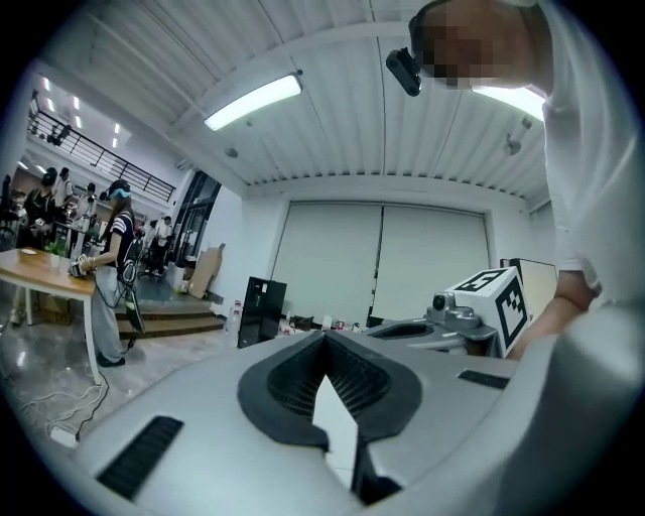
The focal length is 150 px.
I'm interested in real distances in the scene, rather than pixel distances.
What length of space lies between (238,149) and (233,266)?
7.423ft

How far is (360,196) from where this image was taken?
97.83 inches

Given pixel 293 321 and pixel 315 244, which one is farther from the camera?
pixel 315 244

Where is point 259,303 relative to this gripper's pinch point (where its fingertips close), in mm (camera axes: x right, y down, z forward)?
(-859, 580, 1827)

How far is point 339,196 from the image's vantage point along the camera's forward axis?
2.607 meters

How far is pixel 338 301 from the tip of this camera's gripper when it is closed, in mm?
2406

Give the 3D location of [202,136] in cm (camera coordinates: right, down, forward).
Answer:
(-197.3, -198.0, 171.8)

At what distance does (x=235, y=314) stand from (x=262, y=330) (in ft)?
1.734

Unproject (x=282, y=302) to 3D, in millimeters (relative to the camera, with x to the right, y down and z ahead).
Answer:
(-611, 703, 2254)

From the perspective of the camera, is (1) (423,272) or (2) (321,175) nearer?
(1) (423,272)

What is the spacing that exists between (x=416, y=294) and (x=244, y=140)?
356.6 centimetres

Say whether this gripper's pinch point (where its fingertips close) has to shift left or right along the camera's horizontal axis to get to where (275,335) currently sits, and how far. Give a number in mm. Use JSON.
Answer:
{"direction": "left", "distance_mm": 722}

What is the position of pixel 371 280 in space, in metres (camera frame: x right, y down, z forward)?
(0.768, 0.372, 2.329)

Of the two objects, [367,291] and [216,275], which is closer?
[367,291]

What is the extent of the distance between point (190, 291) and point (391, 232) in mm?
4355

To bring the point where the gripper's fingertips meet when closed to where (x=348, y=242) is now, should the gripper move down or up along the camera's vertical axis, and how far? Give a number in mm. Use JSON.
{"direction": "up", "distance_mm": 303}

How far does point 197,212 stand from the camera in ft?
15.238

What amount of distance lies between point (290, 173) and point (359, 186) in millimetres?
1311

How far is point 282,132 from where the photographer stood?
1726 mm

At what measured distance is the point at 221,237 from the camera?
3309 mm

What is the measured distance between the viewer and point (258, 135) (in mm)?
1786

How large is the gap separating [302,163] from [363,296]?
2412 mm

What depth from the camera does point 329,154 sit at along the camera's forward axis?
81.13 inches

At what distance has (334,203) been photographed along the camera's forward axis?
279.9 centimetres

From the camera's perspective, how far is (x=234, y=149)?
1.657 m
